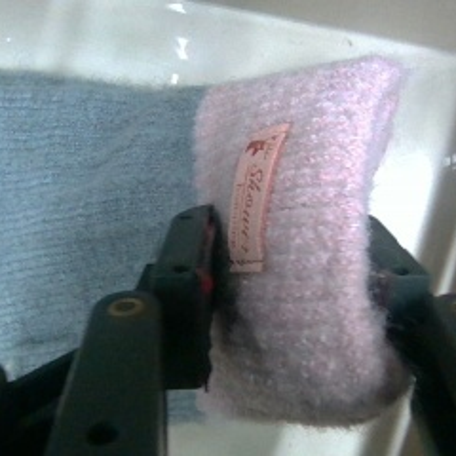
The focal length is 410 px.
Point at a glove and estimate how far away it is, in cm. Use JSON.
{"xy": [316, 227], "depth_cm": 8.2}
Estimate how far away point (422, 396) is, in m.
0.070
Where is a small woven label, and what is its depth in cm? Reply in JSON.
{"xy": [259, 194], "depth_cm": 8.8}
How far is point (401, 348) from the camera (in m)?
0.078
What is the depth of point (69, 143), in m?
0.132
